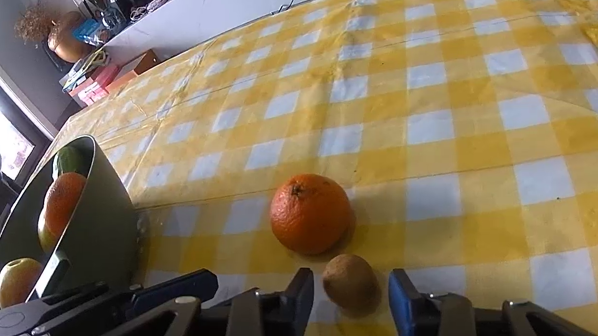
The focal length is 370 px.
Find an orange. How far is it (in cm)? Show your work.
Location: (309, 206)
Edges: (280, 242), (338, 184)
Apparent size = √((338 − 280)² + (242 − 184)²) = 82 px
Actual size ≈ 4.4 cm
Distance = focal length × actual size ÷ apparent size = 370 × 4.4 ÷ 82 = 19.9 cm
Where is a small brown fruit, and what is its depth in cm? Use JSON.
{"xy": [350, 283], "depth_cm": 16.4}
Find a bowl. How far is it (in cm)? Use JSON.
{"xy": [96, 246], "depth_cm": 19.8}
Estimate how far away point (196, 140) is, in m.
0.325
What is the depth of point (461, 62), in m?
0.258
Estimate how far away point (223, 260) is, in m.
0.223
